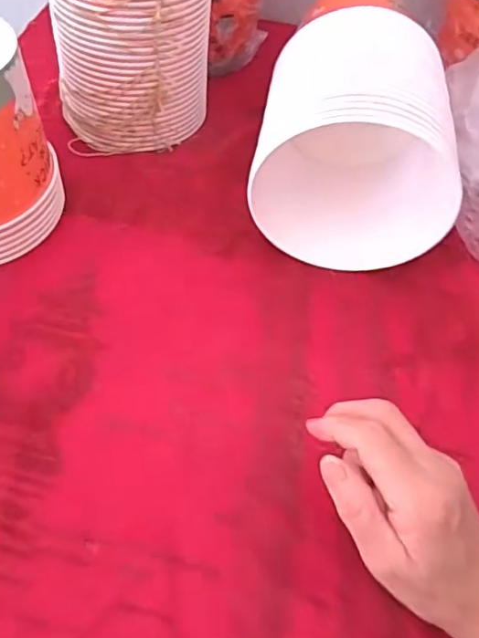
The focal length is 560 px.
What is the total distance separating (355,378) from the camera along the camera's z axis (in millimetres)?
471

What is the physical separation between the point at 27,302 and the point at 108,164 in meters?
0.191

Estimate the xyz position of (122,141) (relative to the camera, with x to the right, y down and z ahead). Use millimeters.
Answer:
(-130, -196, 582)

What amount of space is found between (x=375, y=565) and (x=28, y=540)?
0.684 ft

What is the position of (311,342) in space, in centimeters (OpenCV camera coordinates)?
(5.6, 1.6, 47.9)

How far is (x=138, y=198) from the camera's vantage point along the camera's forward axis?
0.533 meters

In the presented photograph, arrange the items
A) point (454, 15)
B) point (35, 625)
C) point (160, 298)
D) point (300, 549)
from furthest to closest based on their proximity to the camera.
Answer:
point (454, 15)
point (160, 298)
point (300, 549)
point (35, 625)

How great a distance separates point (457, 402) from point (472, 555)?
0.159 metres

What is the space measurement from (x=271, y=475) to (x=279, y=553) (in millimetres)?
47

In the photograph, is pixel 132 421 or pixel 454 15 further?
pixel 454 15

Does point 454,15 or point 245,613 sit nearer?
point 245,613

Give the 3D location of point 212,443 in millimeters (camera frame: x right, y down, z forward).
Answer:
(-22, 85, 418)

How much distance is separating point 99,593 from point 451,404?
0.291 m

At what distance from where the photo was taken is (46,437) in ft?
1.315

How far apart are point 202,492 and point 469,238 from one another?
1.105 ft

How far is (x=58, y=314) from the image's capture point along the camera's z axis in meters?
0.457

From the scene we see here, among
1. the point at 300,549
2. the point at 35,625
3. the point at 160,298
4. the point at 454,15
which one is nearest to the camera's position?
the point at 35,625

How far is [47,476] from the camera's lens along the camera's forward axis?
38.9 cm

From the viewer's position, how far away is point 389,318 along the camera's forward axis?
50.4 centimetres

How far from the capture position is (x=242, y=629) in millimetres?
362

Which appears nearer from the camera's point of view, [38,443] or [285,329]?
[38,443]

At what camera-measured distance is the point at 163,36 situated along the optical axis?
482mm

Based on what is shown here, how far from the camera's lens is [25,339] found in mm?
442
